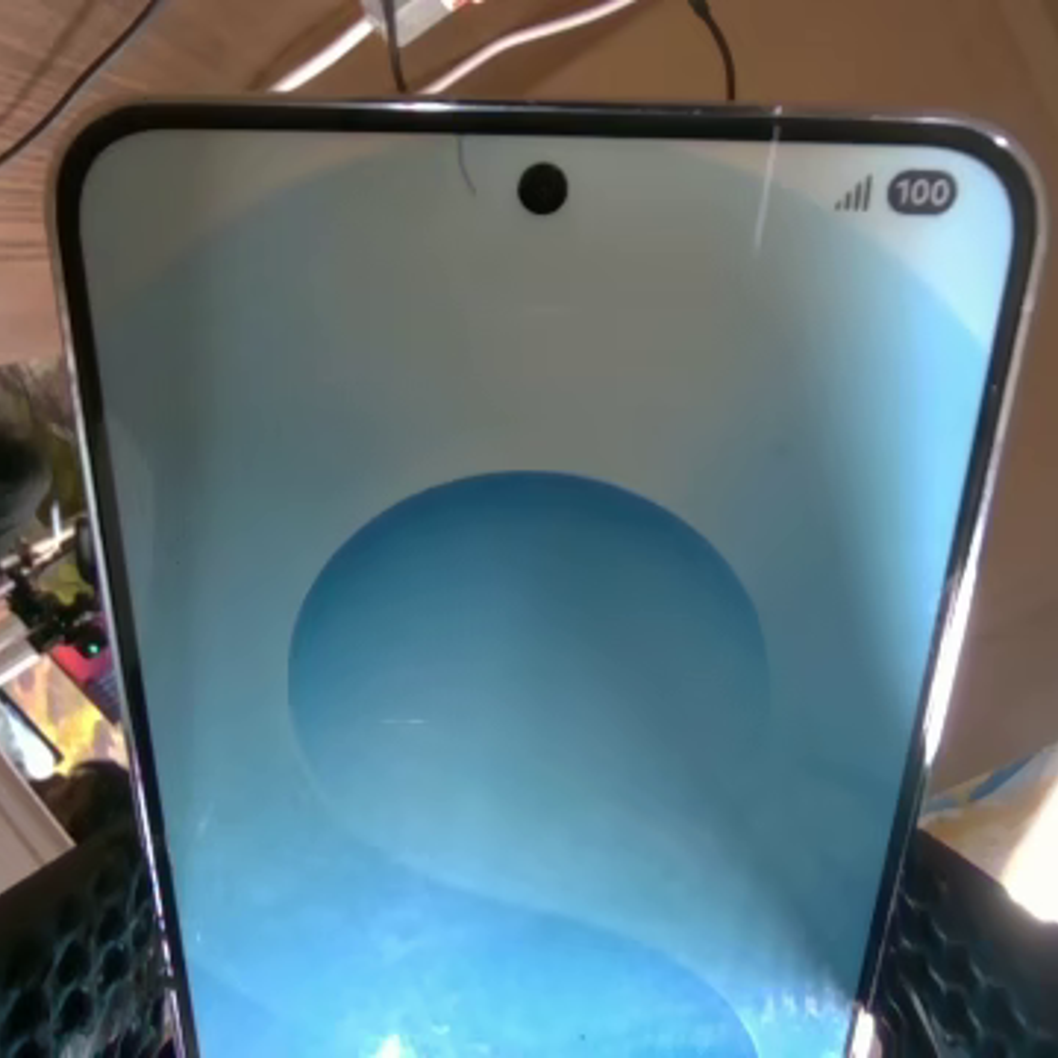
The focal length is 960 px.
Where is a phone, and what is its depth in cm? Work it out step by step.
Location: (545, 368)
Edges: (104, 580), (971, 580)
Size in pixels = 971 - 104 = 867 px
Actual size ≈ 7.1 cm
Distance from the camera = focal length · actual size / size in pixels = 960 · 7.1 / 867 = 7.9 cm
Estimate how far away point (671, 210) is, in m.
0.069
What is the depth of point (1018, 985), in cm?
6.8
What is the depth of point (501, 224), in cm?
7.0
